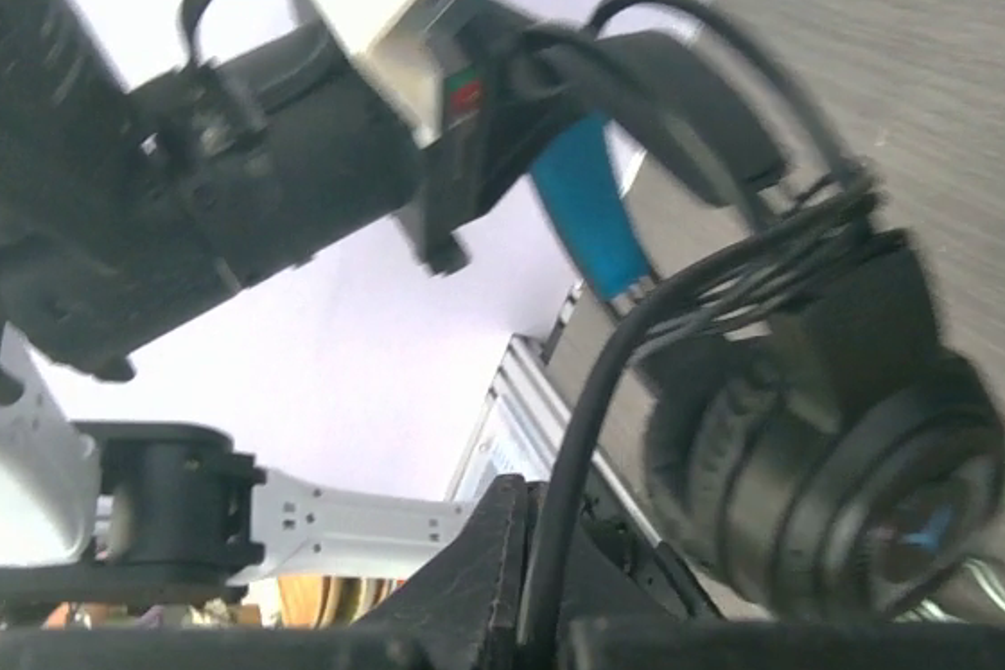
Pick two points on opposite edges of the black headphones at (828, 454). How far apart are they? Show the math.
True span ~ 10.3 cm
Endpoints: (668, 538), (978, 377)
Apparent span = sqrt((978 - 668)**2 + (538 - 377)**2) = 349 px
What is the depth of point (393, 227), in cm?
76.7
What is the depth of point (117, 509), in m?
0.44
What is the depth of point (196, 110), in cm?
20.3
